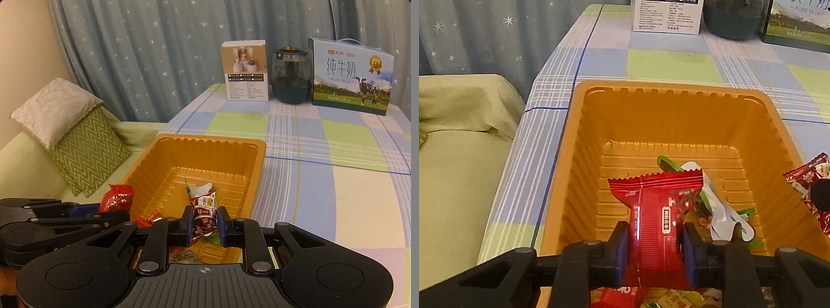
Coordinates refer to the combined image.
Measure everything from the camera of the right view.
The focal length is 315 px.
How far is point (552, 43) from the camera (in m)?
0.833
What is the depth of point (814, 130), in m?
0.407
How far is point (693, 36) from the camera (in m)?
0.590
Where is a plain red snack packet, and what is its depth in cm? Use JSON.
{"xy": [654, 215], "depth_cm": 14.7}
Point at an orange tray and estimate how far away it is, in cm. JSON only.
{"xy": [754, 122], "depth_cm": 34.0}
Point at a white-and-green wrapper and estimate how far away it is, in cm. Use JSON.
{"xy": [722, 219], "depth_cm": 25.4}
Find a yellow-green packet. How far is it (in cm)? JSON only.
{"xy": [672, 303], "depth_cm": 21.7}
